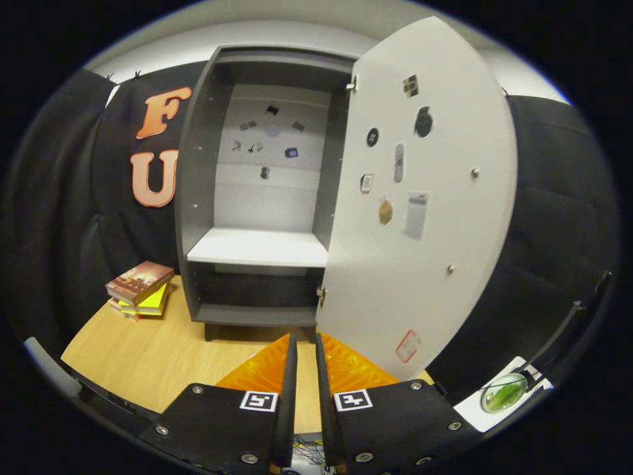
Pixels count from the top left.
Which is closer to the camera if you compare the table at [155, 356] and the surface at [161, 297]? table at [155, 356]
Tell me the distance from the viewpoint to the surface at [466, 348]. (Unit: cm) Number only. 54.7
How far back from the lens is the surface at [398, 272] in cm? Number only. 24.5
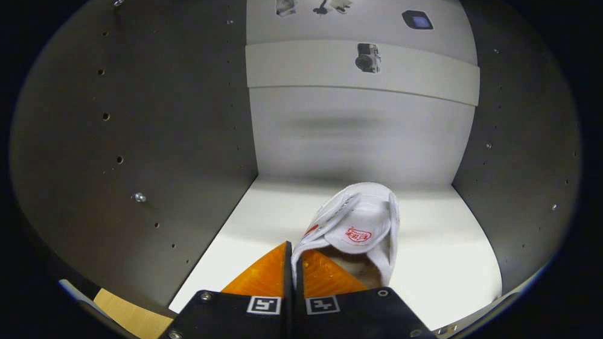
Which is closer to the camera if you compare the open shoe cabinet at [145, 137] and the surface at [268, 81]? open shoe cabinet at [145, 137]
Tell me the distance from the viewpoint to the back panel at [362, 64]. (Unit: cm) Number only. 20.3
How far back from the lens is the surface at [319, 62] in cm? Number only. 21.1
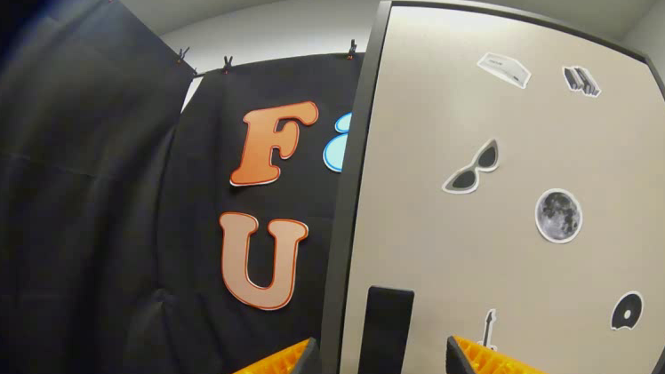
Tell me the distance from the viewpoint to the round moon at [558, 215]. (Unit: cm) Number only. 16.3
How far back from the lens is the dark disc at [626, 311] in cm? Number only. 11.9
